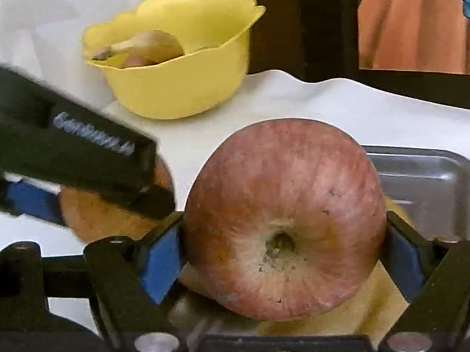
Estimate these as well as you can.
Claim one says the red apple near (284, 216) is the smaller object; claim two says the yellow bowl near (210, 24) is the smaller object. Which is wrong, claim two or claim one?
claim two
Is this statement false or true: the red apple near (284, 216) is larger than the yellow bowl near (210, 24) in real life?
false
